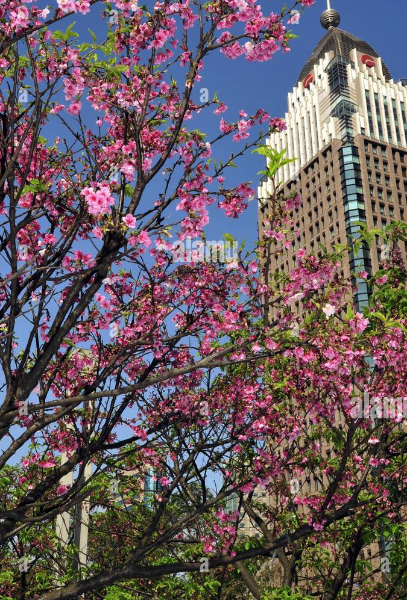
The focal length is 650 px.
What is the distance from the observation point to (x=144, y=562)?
12450mm

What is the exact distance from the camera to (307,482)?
11378 millimetres

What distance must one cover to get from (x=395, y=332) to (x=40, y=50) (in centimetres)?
575

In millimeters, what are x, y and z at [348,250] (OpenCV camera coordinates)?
(2159, -744, 9585)

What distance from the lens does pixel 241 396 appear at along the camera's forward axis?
8.45 metres

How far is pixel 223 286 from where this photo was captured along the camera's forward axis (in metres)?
7.83

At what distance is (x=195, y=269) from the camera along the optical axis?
25.2 ft

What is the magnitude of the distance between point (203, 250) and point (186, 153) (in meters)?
1.30

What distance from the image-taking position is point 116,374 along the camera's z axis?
24.3 feet

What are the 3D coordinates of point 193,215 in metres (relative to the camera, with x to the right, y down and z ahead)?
(-0.10, -0.90, 6.85)

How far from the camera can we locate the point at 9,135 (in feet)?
19.4

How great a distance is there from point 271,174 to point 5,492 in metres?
8.74

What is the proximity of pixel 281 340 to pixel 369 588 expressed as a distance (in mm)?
6970

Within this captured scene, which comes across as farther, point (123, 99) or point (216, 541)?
point (216, 541)

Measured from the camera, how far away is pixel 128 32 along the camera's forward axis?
20.6 ft

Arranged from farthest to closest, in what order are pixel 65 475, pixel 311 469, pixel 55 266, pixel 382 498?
pixel 311 469, pixel 382 498, pixel 65 475, pixel 55 266

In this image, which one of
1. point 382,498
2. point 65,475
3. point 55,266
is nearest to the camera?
point 55,266

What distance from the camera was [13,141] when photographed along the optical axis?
6277 mm

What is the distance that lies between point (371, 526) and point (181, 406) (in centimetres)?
349

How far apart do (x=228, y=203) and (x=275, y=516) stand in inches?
224

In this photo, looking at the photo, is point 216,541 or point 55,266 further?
point 216,541

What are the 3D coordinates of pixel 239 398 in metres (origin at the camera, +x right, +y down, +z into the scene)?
(0.47, 1.29, 8.46)
